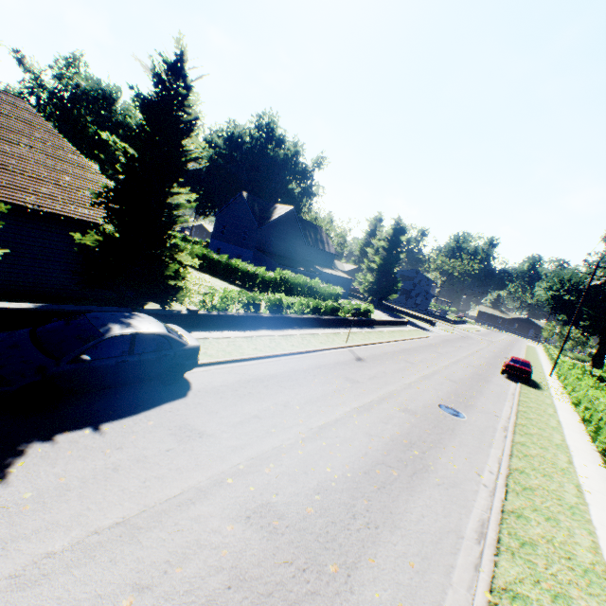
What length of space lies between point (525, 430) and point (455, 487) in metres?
7.84

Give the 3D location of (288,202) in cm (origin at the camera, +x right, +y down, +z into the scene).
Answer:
(-263, -1809, 5434)

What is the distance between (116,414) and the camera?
6816mm

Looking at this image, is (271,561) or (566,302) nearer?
(271,561)

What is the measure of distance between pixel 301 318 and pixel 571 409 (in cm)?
1818

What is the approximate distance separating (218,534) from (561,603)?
5975mm

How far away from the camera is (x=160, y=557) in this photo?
420 cm

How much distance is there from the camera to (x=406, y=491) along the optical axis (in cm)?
705

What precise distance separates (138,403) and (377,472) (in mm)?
6086

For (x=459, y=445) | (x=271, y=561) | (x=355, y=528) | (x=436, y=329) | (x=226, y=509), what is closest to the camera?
(x=271, y=561)

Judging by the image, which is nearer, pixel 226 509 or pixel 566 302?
pixel 226 509

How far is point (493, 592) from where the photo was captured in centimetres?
503

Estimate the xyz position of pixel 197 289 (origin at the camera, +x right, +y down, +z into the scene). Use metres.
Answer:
(-8.00, -1.04, 22.95)

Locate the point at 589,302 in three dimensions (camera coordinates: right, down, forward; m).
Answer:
(40.56, -0.07, 42.91)

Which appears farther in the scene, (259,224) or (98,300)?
(259,224)

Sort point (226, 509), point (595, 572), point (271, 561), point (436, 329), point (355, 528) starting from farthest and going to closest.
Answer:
point (436, 329) → point (595, 572) → point (355, 528) → point (226, 509) → point (271, 561)

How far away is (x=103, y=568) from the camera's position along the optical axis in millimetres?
3881

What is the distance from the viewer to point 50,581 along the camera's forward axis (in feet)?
11.8

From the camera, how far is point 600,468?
1142 cm

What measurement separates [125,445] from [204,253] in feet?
102

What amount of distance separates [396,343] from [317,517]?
20779 mm

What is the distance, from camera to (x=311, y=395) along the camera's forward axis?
35.0 ft

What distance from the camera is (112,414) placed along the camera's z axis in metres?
6.77
